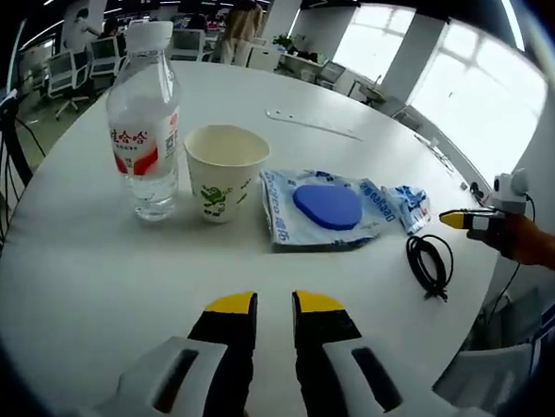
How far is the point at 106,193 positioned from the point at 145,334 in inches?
6.32

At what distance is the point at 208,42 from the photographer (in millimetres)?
1741

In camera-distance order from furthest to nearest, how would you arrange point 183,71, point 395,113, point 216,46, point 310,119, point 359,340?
point 216,46, point 395,113, point 183,71, point 310,119, point 359,340

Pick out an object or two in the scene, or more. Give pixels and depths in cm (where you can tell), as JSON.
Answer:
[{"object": "blue packet", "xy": [324, 207], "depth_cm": 24.6}, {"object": "paper cup", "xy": [222, 174], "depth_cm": 14.3}, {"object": "black cable coil", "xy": [430, 261]}, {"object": "clear water bottle", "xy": [144, 122]}, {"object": "round white table", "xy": [90, 282]}]

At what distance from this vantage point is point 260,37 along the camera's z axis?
3787 millimetres

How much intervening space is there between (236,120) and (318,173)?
192mm

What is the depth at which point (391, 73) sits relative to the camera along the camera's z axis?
215.3cm

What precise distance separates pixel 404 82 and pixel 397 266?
3055mm

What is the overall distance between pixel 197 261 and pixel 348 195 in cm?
22.0

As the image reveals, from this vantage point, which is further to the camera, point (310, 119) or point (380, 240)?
point (310, 119)

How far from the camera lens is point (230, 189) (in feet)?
0.522

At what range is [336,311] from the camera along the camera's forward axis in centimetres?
6.8

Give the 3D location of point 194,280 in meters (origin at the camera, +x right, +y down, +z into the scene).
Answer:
(-0.070, 0.061, 0.151)

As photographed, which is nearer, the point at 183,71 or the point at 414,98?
the point at 183,71

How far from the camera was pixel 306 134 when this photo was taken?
40.3cm

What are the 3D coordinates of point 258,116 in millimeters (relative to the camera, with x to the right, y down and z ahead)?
(-40, -196, 394)

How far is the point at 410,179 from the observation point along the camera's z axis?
18.26 inches

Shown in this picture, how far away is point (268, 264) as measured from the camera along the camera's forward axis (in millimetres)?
185
